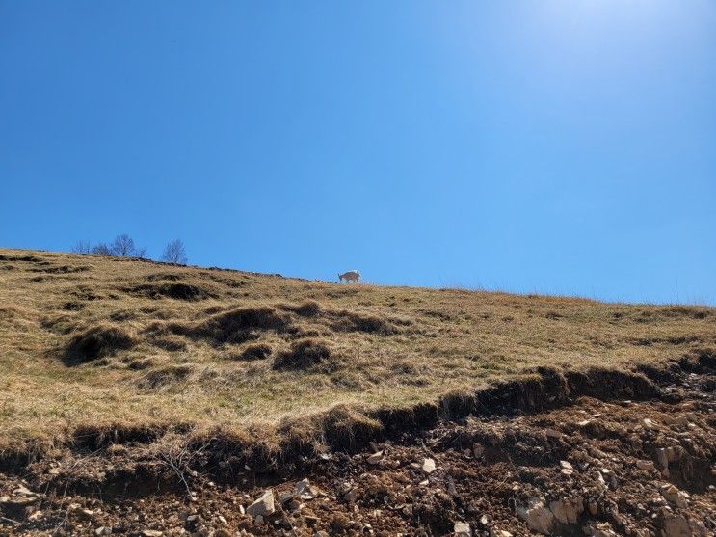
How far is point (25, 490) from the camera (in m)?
5.340
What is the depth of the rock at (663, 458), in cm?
675.0
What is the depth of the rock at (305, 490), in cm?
587.5
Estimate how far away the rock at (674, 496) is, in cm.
601.8
